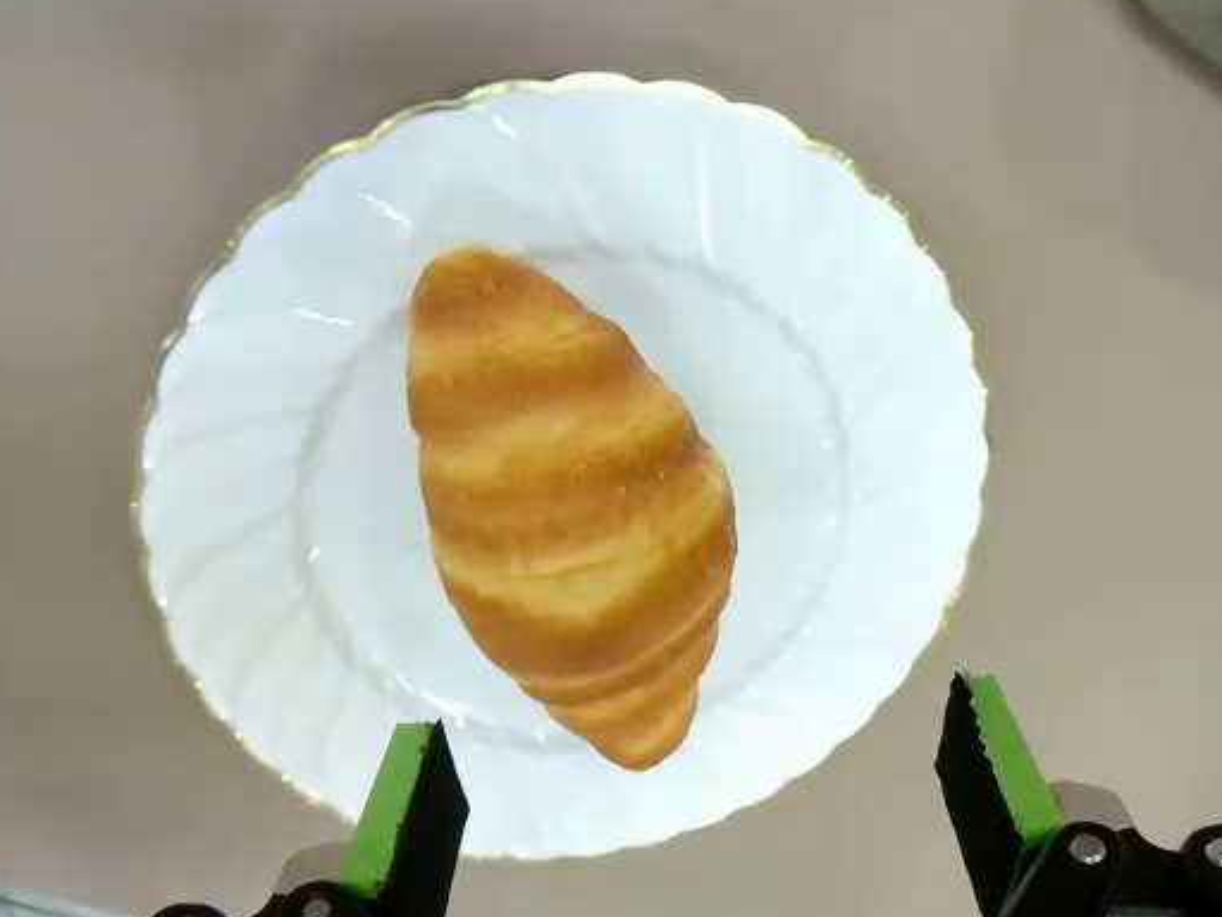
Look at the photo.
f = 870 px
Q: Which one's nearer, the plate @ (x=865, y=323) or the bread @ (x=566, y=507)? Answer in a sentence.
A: Between the bread @ (x=566, y=507) and the plate @ (x=865, y=323), the nearer to the camera turns out to be the bread.
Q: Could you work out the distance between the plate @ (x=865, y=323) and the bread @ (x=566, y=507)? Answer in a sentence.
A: The distance separating the plate @ (x=865, y=323) and the bread @ (x=566, y=507) is roughly 9.0 centimetres.
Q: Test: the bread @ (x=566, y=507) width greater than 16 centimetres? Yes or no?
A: no
